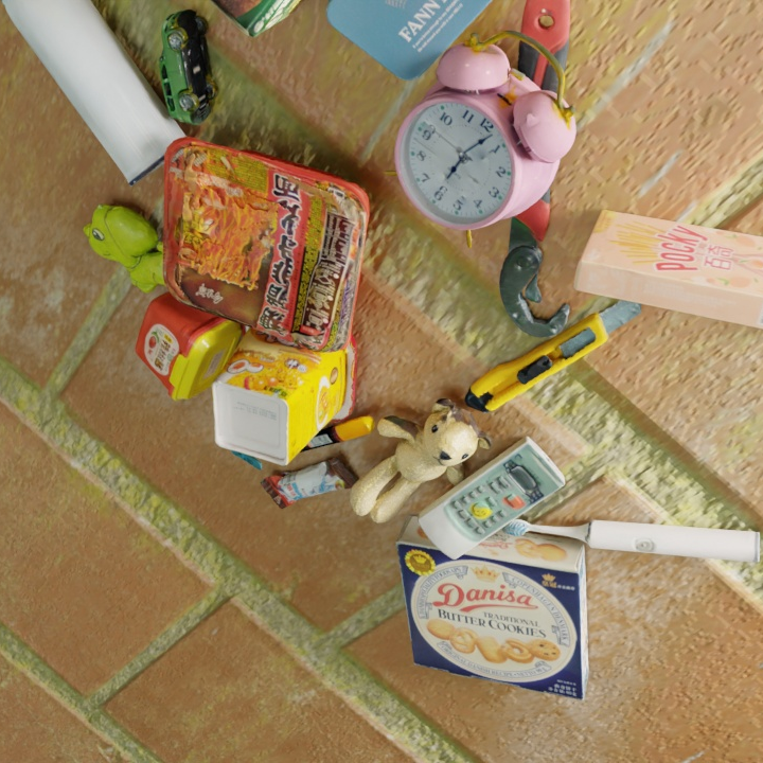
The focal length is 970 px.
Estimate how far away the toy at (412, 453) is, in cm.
91.6
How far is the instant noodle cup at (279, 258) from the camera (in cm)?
84.0
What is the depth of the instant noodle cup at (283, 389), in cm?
89.7
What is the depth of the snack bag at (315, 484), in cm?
101.8
